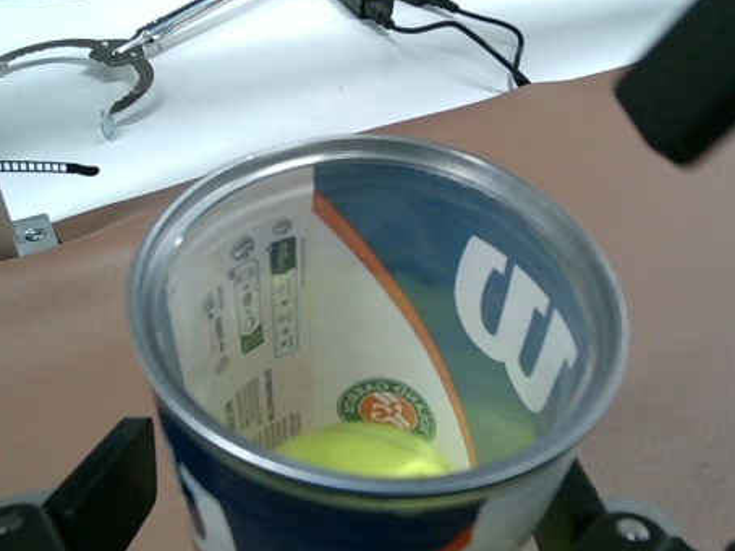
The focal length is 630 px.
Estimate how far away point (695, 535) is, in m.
0.287
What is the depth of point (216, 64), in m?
0.609
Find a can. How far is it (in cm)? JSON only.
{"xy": [376, 362], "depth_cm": 17.0}
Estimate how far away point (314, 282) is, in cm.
15.8
